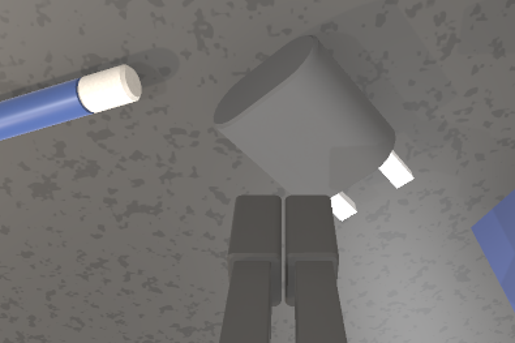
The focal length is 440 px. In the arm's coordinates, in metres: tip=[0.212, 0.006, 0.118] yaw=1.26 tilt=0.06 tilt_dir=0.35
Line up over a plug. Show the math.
Plug: at (309, 125)
Going straight down, the gripper lands at: (279, 145)
Offset right in the image ≈ 0.008 m
Offset up in the image ≈ 0.007 m
Image right, in the arm's axes = (cos(yaw), sin(yaw)) = (cos(1.26), sin(1.26)) = (0.306, 0.952)
Image up, in the arm's axes = (-sin(yaw), cos(yaw)) = (-0.952, 0.306)
Move = offset right × image right + offset up × image up = 0.008 × (0.306, 0.952) + 0.007 × (-0.952, 0.306) = (-0.004, 0.010) m
New position = tip + move = (0.212, 0.006) + (-0.004, 0.010) = (0.208, 0.016) m
Length of the move = √((-0.004)² + 0.010²) = 0.011 m
Lined up to begin with (within 0.02 m)? 0.011 < 0.02, so yes
